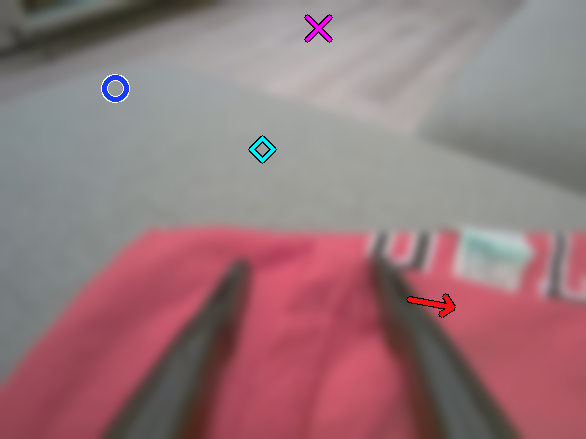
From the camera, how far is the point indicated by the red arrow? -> 0.095 m
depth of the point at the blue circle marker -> 0.290 m
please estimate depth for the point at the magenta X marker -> 1.593 m
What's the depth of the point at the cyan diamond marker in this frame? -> 0.190 m
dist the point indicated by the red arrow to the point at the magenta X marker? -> 1.801 m
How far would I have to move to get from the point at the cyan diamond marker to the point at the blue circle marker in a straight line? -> 0.191 m
